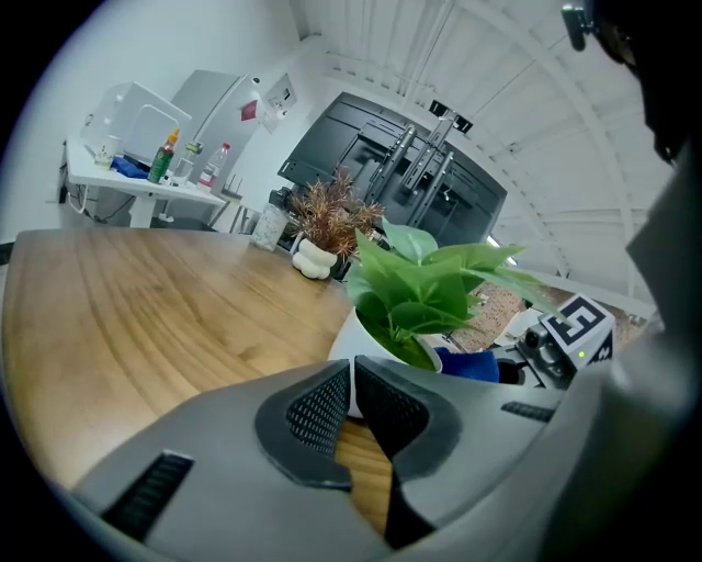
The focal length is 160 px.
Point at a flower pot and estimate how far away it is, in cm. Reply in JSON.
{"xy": [313, 262], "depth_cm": 41.4}
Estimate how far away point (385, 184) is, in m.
0.66
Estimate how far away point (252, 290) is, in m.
0.23
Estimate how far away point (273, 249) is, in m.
0.44
